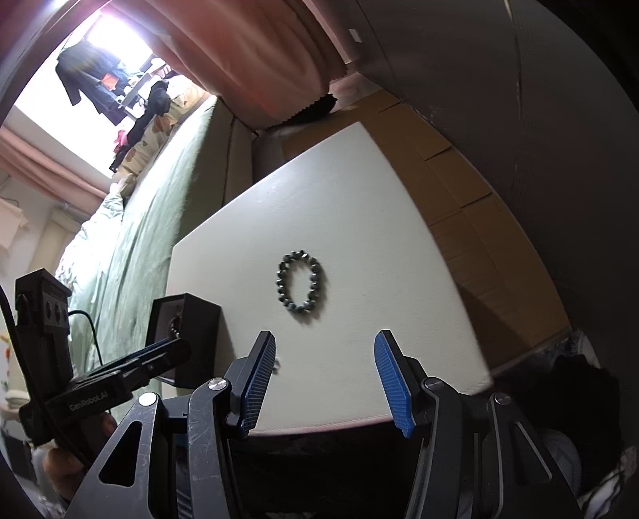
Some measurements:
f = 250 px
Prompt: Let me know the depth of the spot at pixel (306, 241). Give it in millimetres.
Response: The depth is 266 millimetres.

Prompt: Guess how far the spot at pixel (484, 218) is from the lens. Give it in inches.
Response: 22.3 inches, roughly.

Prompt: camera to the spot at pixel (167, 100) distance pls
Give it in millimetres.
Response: It's about 1057 millimetres away.

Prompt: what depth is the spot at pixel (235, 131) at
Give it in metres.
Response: The depth is 1.064 metres.

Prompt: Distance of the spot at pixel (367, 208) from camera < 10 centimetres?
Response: no

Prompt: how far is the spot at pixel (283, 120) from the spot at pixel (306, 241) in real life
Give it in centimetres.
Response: About 126.1 centimetres.

